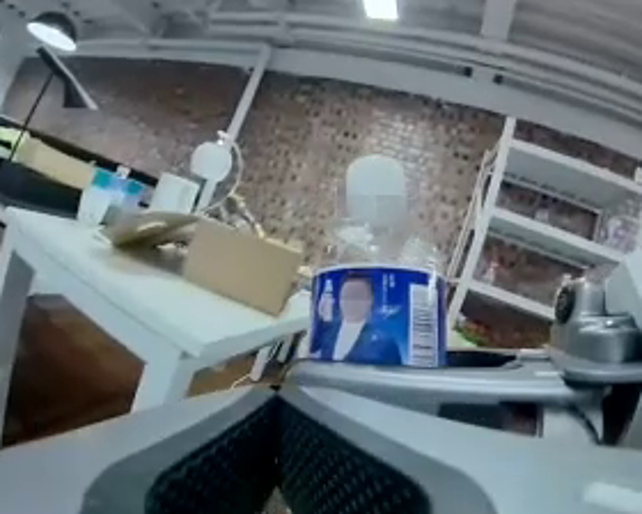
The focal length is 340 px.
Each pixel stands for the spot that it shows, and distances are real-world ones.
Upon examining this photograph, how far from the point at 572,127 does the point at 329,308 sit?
2979mm

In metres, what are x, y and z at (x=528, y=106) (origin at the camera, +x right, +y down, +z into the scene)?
(1.612, -1.088, 2.331)

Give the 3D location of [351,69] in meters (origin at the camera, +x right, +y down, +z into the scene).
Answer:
(0.301, -1.577, 2.688)

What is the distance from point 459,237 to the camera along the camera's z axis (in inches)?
94.39

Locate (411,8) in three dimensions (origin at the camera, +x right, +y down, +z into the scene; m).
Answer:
(0.778, -1.922, 2.304)

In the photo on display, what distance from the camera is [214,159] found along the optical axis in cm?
102.6

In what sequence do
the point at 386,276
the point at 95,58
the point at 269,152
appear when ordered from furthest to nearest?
1. the point at 95,58
2. the point at 269,152
3. the point at 386,276

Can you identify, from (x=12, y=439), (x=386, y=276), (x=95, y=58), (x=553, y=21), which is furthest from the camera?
(x=95, y=58)

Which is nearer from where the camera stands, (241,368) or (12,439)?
(12,439)

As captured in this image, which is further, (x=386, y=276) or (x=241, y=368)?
(x=241, y=368)

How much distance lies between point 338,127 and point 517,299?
1830mm

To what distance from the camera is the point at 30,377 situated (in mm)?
1054

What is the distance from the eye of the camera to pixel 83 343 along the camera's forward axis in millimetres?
1500

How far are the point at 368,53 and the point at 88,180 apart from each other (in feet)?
8.499

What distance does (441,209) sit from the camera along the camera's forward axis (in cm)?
248.4

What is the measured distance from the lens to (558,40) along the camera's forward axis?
6.721 feet

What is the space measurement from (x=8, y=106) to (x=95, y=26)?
6.756ft

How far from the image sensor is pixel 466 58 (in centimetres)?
214.5

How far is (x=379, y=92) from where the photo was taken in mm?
2635

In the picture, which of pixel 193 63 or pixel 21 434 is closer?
pixel 21 434

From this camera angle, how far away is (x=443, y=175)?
2.488m

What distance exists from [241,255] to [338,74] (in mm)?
2600

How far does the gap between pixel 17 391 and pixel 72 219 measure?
77.2cm
